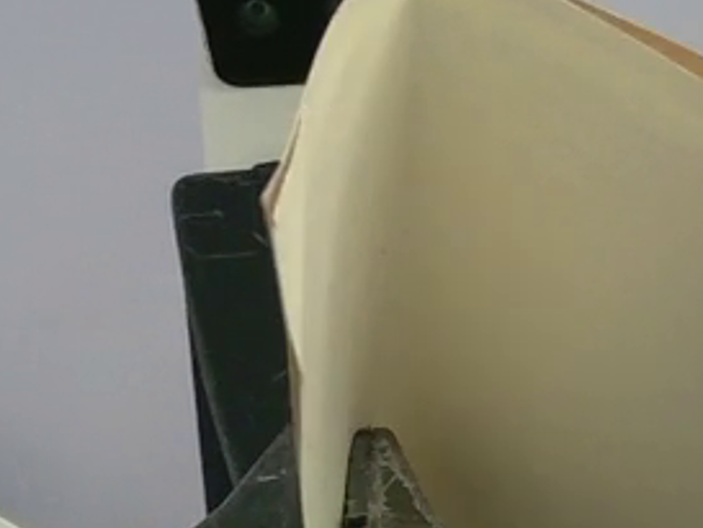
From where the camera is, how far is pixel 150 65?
2.698ft

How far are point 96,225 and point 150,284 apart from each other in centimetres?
6.0

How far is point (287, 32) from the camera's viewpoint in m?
0.238

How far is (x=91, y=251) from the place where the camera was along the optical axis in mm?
862

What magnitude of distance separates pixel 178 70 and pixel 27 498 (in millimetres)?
379

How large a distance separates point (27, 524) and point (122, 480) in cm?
9.2

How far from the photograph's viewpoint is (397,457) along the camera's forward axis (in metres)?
0.128

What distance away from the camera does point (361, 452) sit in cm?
13.0

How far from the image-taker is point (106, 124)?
83.5 centimetres

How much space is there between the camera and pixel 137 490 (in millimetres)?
920

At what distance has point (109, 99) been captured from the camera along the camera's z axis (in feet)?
2.722

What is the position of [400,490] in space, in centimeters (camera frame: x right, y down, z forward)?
(0.5, 2.3, 11.4)

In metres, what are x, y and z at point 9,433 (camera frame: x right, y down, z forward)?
(-0.278, 0.139, 0.908)

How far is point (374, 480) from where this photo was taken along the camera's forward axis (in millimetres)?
118

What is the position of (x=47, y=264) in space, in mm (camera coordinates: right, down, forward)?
(-233, 1, 866)
